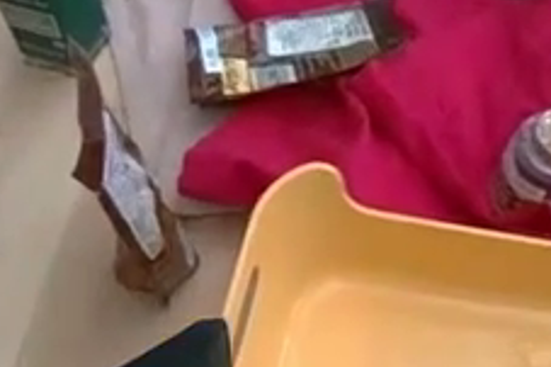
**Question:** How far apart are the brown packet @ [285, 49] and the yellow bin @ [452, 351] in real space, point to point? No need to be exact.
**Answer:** About 0.19 m.

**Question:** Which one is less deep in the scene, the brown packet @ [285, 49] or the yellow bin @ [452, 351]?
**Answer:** Closer: the yellow bin

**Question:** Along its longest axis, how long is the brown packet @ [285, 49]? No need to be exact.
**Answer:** Somewhere around 0.13 m.

